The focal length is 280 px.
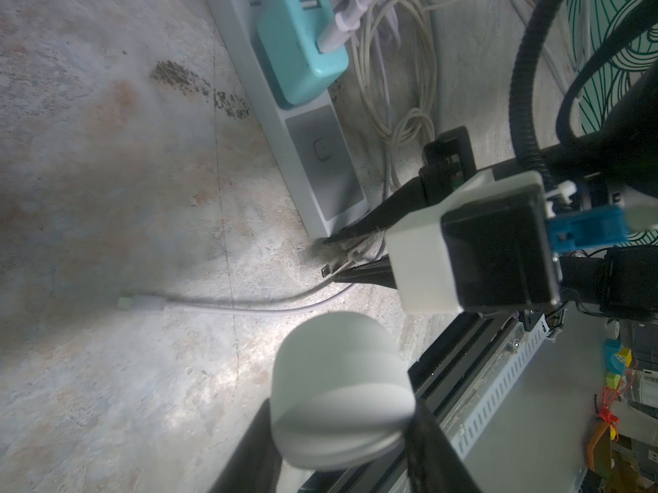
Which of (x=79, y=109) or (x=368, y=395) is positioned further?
(x=79, y=109)

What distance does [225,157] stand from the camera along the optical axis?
0.186m

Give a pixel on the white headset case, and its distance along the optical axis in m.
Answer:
[341,389], 0.066 m

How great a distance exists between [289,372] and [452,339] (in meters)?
0.290

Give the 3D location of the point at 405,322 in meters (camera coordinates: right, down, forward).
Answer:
(0.077, 0.072, 0.272)

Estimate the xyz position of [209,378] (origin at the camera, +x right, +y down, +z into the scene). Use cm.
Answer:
(-7.8, 8.2, 18.3)

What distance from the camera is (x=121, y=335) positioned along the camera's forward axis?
16.0 centimetres

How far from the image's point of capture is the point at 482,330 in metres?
0.334

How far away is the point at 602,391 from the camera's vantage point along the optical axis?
22.38 inches

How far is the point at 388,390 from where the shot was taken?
6.9cm

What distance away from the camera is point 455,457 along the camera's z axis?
65 mm

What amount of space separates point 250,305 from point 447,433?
0.261 m

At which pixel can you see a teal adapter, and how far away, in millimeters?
[300, 56], 136 millimeters

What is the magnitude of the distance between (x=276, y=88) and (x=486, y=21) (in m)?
0.325

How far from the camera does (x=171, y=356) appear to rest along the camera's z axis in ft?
0.566

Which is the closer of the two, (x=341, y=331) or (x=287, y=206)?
(x=341, y=331)

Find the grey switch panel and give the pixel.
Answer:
[323,157]

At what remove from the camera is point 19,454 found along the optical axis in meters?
0.140

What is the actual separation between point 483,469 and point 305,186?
0.397 meters

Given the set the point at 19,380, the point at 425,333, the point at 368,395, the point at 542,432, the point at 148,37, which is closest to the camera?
the point at 368,395
